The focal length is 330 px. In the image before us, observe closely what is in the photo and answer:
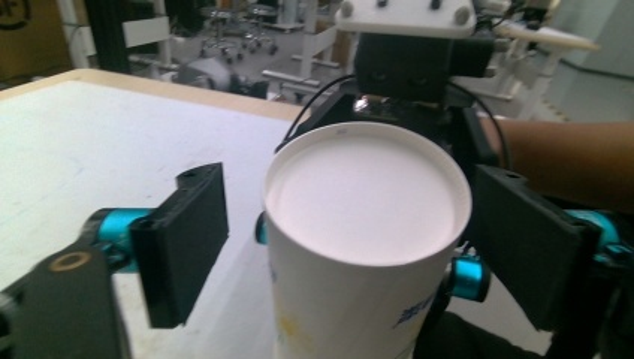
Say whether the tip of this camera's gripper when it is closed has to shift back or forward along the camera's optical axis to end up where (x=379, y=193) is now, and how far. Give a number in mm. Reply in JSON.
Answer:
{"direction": "back", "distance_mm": 21}

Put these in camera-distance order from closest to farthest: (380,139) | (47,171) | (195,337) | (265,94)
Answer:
(380,139) < (195,337) < (47,171) < (265,94)

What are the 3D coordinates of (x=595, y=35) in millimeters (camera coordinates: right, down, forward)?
(3371, -1740, 3898)

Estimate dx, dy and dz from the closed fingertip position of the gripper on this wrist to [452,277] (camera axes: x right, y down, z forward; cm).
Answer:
(4.3, 3.1, 1.3)

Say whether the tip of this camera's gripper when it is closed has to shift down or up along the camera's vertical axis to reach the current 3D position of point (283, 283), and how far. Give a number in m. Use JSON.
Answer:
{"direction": "down", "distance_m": 0.022}

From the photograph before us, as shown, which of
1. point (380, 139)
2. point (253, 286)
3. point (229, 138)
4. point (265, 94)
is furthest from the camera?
point (265, 94)

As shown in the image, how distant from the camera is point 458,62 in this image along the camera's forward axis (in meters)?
0.14

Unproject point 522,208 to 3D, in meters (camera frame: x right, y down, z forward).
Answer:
(0.052, 0.007, 0.081)

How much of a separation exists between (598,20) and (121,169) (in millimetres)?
5343

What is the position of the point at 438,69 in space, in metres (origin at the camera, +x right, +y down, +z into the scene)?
(0.052, -0.047, 0.138)

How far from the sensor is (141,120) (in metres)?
0.42

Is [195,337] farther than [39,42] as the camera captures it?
No

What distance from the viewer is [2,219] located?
0.830 ft

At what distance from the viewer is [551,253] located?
0.233 ft

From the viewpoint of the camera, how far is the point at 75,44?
1.79 m

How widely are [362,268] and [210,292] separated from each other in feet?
0.59

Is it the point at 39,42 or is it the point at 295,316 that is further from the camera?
the point at 39,42

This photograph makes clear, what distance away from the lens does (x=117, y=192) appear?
29.8 cm

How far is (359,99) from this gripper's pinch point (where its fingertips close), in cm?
7.7

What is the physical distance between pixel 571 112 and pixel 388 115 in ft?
11.79

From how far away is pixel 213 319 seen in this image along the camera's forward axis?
0.21 m

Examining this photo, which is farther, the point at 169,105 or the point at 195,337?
the point at 169,105

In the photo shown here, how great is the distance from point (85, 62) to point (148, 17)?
2.184 feet

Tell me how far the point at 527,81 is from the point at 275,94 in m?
2.02

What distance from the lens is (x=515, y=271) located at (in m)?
0.08

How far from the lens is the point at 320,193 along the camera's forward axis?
9.3 centimetres
